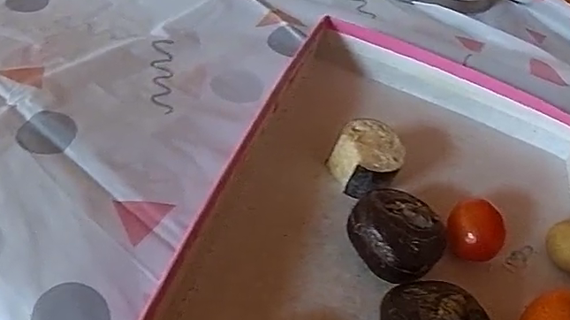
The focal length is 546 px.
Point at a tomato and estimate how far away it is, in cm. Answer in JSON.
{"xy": [476, 231], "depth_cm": 23.1}
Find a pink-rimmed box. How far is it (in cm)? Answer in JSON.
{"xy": [219, 203], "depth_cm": 20.9}
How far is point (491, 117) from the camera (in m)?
0.324
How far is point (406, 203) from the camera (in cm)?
22.5
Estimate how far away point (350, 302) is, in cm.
21.3
